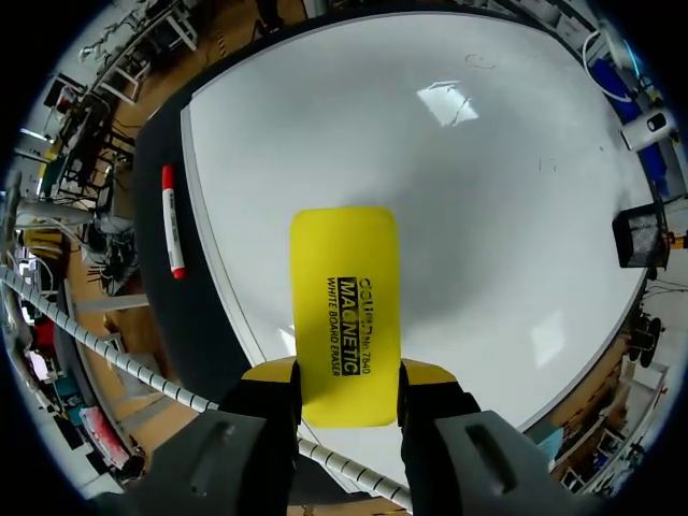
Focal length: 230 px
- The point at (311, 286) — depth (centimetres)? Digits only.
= 8.9
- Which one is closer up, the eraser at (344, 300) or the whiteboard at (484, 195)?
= eraser
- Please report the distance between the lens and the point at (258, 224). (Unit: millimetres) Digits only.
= 181
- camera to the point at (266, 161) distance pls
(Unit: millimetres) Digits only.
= 183
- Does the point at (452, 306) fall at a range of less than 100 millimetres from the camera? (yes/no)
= No.
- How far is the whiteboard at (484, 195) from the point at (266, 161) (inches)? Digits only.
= 7.8
